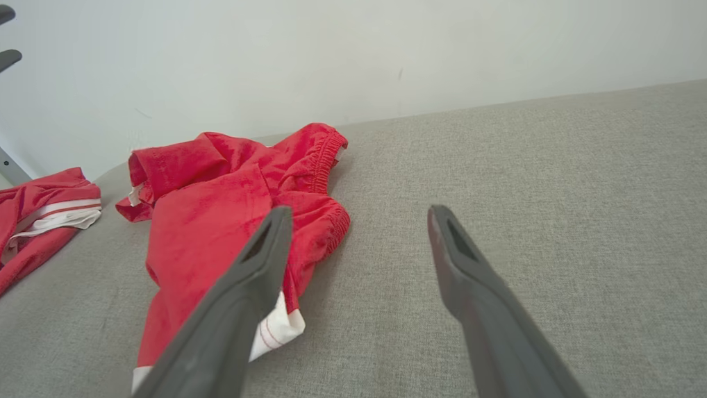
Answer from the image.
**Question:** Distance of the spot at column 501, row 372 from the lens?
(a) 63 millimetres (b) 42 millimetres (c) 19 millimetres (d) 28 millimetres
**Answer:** (a)

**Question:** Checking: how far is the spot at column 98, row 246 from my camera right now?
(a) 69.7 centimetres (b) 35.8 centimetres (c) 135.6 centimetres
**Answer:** (b)

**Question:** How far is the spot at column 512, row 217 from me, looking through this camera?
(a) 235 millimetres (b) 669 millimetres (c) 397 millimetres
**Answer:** (a)

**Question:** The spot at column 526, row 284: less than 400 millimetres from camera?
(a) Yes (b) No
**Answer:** (a)

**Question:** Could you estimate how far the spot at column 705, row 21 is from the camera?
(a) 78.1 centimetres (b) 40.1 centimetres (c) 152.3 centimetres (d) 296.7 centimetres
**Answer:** (b)

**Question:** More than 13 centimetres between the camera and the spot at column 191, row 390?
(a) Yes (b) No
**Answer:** (b)

